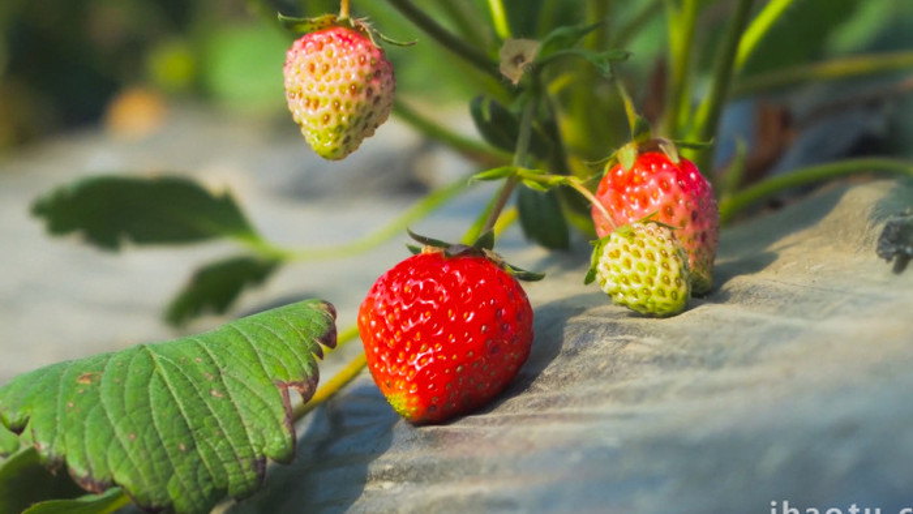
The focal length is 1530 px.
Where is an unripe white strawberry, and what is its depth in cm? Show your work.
Pixel: (338, 88)
Opposite edges: (337, 25), (339, 158)
Apparent span = sqrt((339 - 337)**2 + (158 - 25)**2) = 133 px
Real span ~ 2.7 cm
Distance from the camera = focal length * real span / apparent span = 1530 * 2.7 / 133 = 31.1 cm
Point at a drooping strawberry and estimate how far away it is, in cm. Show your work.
Pixel: (445, 332)
Opposite edges: (390, 403), (500, 261)
Apparent span = sqrt((500 - 390)**2 + (403 - 261)**2) = 180 px
Real span ~ 3.5 cm
Distance from the camera = focal length * real span / apparent span = 1530 * 3.5 / 180 = 29.8 cm
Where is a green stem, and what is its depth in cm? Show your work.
Pixel: (517, 161)
Opposite edges: (484, 232), (535, 77)
Apparent span = sqrt((535 - 484)**2 + (232 - 77)**2) = 163 px
Real span ~ 3.5 cm
Distance from the camera = focal length * real span / apparent span = 1530 * 3.5 / 163 = 32.9 cm
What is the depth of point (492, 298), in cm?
29.9
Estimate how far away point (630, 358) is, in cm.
29.1
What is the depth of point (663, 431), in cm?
26.2
